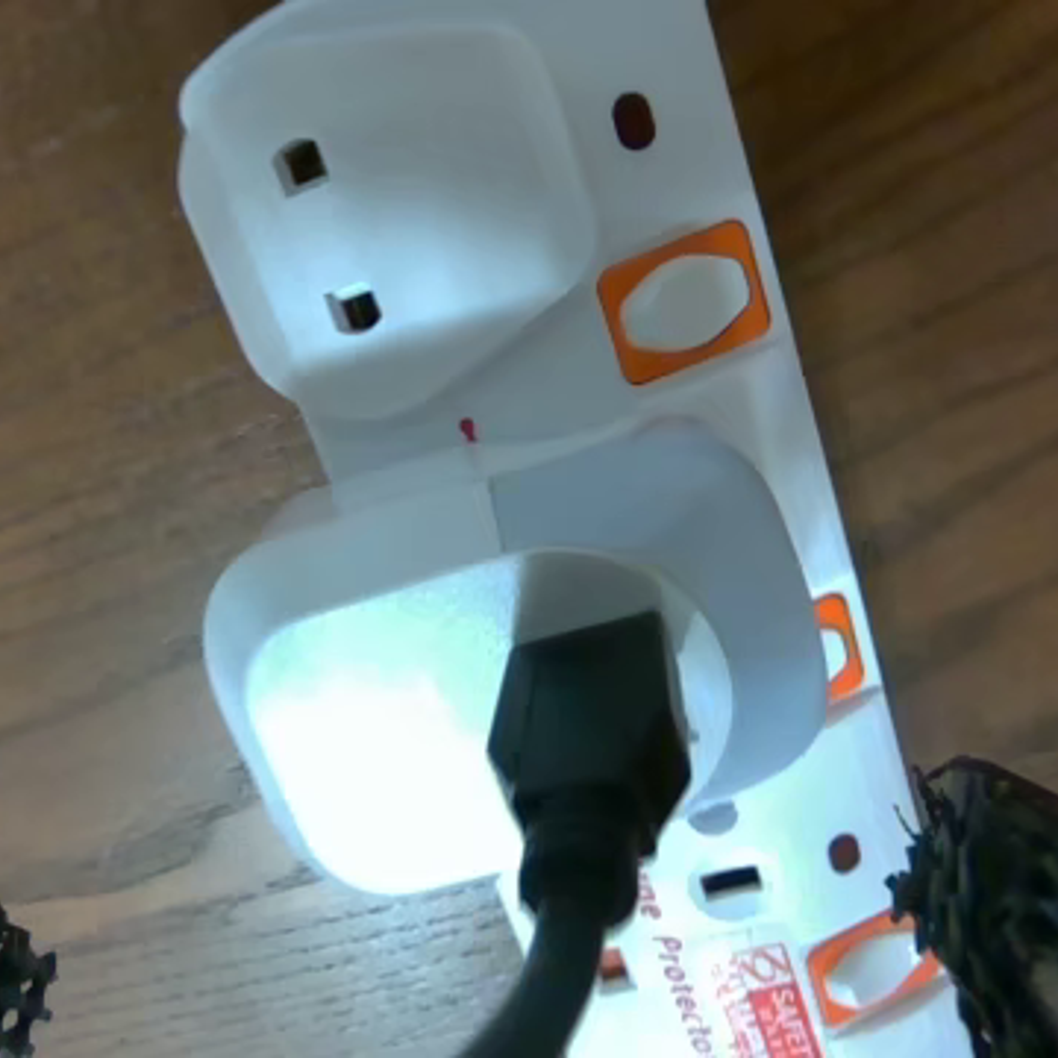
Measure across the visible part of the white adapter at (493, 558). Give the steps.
Real span ~ 8.5 cm
Edges: (208, 629), (827, 477)
Span in the image = sqrt((827 - 208)**2 + (629 - 477)**2) = 637 px
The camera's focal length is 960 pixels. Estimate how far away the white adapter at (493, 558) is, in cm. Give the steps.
Depth = focal length * real span / span in the image = 960 * 8.5 / 637 = 12.8 cm
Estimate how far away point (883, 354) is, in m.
0.149
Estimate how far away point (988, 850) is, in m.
0.079
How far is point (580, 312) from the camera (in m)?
0.121
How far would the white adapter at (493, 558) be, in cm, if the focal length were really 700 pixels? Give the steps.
Depth = focal length * real span / span in the image = 700 * 8.5 / 637 = 9.3 cm
